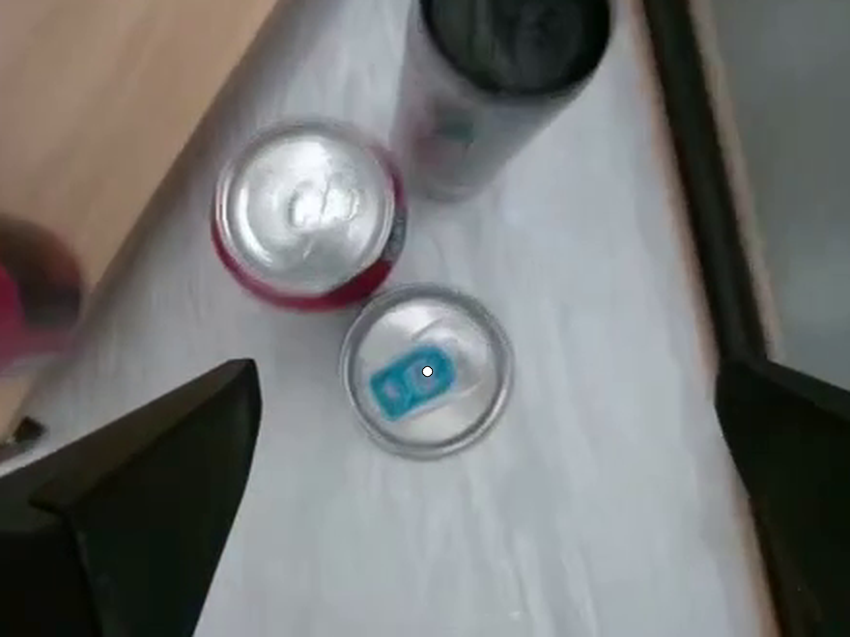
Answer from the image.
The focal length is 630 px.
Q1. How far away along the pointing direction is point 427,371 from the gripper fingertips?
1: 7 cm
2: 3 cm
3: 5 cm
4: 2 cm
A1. 1

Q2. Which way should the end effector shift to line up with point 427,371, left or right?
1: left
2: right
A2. 1

